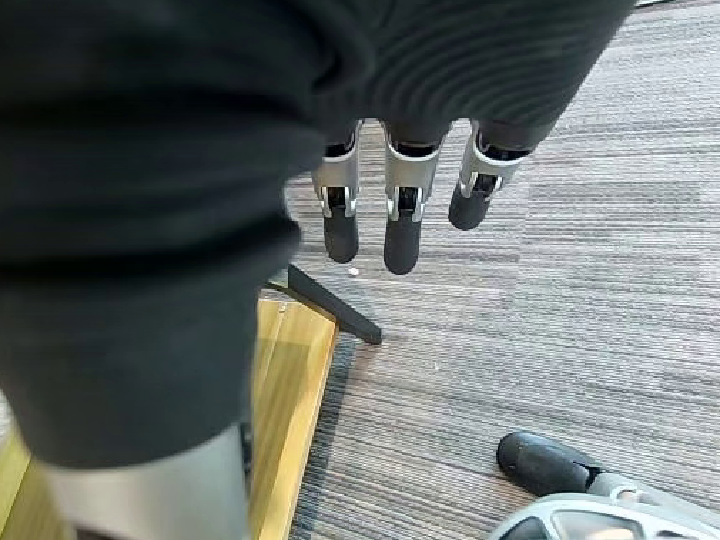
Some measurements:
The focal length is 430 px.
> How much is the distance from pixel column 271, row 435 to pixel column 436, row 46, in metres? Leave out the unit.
0.53
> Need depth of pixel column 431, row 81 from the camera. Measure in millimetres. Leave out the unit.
68
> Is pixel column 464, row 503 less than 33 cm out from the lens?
no
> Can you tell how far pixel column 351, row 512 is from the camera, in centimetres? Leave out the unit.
57
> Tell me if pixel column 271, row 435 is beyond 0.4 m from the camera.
yes
